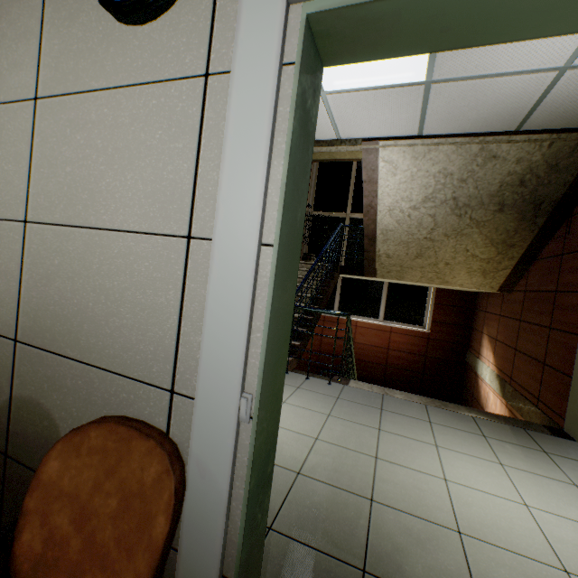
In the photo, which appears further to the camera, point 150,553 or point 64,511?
point 64,511

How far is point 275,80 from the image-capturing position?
77cm

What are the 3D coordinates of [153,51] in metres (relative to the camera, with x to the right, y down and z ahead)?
(-0.44, -0.77, 0.94)

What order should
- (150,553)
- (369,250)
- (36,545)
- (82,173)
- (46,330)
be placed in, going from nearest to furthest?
(150,553) → (36,545) → (82,173) → (46,330) → (369,250)

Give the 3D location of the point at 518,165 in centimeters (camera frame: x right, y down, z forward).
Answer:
(280, -150, 352)

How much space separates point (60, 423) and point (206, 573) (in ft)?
2.45

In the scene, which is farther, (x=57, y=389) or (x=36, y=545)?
(x=57, y=389)

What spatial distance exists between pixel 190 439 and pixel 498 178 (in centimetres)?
454

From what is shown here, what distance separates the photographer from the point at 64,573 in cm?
71

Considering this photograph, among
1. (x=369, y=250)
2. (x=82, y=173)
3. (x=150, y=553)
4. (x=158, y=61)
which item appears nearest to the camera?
(x=150, y=553)

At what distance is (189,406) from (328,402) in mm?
2674

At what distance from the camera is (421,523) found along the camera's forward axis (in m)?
1.73

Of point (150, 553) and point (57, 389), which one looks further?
point (57, 389)

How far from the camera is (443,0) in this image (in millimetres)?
686

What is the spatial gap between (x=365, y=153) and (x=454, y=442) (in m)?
3.57

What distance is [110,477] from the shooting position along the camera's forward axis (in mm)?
741

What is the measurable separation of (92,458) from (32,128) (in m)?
1.26

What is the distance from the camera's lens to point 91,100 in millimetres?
1041

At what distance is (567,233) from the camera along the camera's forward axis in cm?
376

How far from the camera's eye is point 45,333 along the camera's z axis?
44.4 inches

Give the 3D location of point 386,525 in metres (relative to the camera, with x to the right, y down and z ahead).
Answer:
(0.57, 1.38, 1.68)

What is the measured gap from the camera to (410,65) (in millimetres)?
2482

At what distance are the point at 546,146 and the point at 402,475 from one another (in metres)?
3.81
